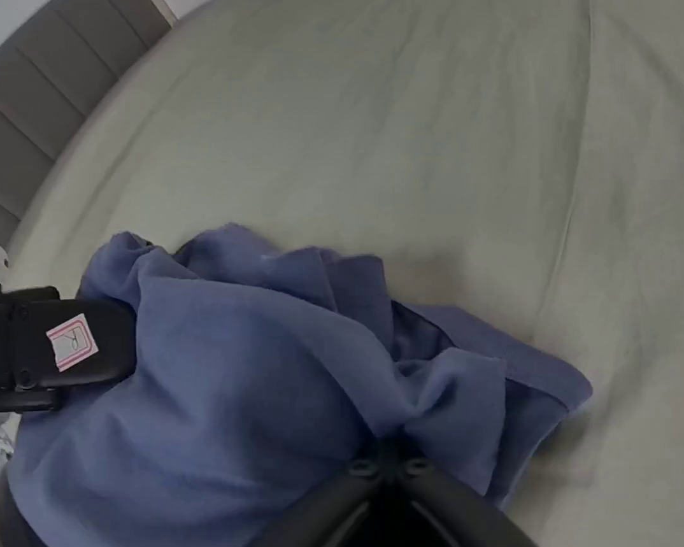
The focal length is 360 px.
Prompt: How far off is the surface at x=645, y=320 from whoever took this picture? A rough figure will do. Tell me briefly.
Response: Estimated at 10cm.

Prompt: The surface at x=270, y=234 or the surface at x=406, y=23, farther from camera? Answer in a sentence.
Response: The surface at x=406, y=23 lies farther out.

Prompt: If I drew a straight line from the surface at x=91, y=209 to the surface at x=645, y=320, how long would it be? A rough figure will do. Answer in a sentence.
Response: They're about 49cm apart.

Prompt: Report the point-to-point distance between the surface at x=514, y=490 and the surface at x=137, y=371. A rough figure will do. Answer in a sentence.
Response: It comes to 15cm.

